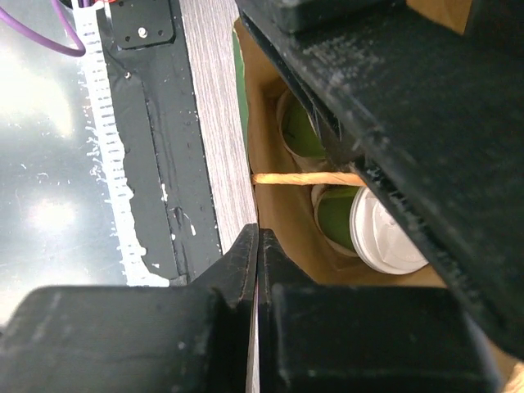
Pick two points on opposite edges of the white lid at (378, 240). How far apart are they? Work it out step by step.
Real span ≈ 6.5 cm
Edges: (352, 207), (404, 273)
Apparent span = √((404 − 352)² + (273 − 207)²) = 84 px
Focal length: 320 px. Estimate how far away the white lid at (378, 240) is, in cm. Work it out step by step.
Depth = focal length × real span ÷ apparent span = 320 × 6.5 ÷ 84 = 24.8 cm
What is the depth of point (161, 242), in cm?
40.8
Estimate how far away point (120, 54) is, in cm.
38.5
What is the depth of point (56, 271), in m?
0.416
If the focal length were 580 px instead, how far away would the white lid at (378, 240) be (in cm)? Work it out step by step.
Depth = focal length × real span ÷ apparent span = 580 × 6.5 ÷ 84 = 44.9 cm
